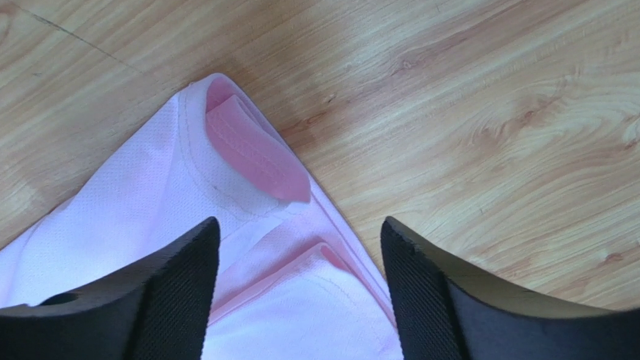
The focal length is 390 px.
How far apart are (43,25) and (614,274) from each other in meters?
0.344

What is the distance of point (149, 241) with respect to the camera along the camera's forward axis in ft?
0.681

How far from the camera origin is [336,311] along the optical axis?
0.248 meters

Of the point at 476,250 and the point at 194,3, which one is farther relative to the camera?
the point at 476,250

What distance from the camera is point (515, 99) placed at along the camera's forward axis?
0.200 metres

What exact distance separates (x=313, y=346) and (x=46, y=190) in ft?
0.602

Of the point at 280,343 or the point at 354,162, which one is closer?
the point at 354,162

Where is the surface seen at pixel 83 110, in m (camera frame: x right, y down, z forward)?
(-0.113, -0.033, 0.182)

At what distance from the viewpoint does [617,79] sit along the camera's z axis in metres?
0.201

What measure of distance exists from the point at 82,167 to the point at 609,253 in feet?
1.010

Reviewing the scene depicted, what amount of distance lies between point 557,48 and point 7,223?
0.966 ft

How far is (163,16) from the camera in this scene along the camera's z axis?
16.9 cm

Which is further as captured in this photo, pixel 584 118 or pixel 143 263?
pixel 584 118

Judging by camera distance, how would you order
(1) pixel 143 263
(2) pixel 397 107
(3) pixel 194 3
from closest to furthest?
(1) pixel 143 263 → (3) pixel 194 3 → (2) pixel 397 107

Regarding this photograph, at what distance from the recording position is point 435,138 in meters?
0.205

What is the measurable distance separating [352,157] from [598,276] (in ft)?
0.596

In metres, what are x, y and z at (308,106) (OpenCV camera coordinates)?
(-0.006, -0.036, 0.192)

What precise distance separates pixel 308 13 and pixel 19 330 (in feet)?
0.530

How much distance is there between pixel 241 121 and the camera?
0.578 ft

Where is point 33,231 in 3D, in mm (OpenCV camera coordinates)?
(-155, 28, 206)

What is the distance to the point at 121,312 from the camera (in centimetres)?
6.9

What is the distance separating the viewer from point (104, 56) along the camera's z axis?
173mm

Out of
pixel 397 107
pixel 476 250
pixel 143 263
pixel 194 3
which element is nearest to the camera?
pixel 143 263
